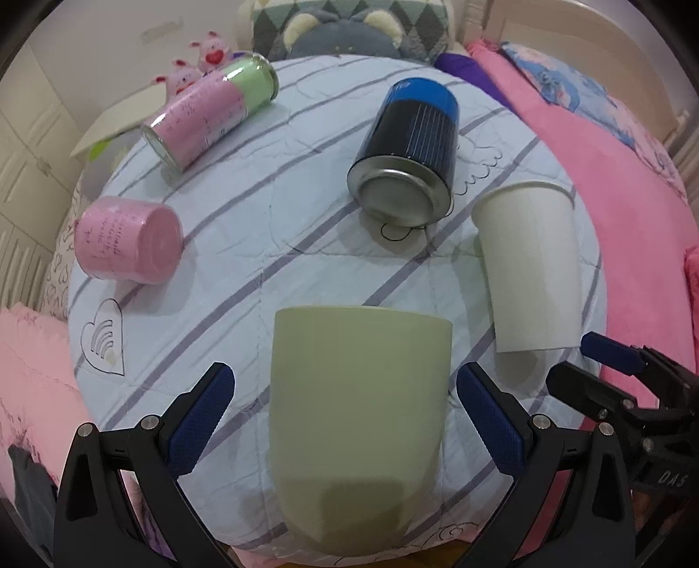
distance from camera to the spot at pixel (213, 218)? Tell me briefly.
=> I'd estimate 18.6 centimeters.
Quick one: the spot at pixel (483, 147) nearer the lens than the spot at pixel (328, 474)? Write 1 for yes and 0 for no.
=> 0
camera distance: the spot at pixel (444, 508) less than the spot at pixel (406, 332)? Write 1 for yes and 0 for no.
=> 0
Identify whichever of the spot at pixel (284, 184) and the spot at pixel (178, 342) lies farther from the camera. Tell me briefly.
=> My answer is the spot at pixel (284, 184).
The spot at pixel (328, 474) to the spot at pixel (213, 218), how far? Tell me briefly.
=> About 18.7 centimeters apart.
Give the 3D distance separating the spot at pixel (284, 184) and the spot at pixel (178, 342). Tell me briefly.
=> Estimated: 14.0 centimeters.
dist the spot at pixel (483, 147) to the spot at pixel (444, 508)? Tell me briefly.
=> The distance is about 29.5 centimeters.
